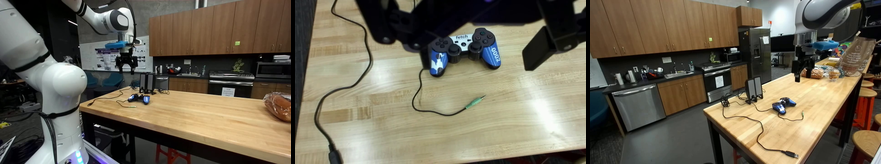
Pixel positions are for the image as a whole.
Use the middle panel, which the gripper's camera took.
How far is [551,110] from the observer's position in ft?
0.952

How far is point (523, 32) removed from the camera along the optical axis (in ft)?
1.140

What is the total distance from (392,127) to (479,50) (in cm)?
19.6

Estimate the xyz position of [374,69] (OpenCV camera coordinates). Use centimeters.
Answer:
(-12.5, -2.5, 31.5)

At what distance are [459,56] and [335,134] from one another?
0.244 meters

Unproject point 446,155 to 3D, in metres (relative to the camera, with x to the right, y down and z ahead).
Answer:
(0.009, 0.114, 0.262)

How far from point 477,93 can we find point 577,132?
0.174 metres

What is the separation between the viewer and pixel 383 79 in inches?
12.09

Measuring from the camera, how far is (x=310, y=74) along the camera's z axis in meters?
0.311

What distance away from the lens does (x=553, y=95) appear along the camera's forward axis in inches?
11.81

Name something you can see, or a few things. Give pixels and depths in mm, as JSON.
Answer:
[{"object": "green audio plug", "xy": [474, 103], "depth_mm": 288}, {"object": "gamepad", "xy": [462, 42], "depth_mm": 301}]

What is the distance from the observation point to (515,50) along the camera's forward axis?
1.091 ft

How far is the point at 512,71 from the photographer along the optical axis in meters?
0.316

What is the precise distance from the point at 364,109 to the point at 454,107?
15.5 centimetres

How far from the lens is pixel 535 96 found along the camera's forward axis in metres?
0.299
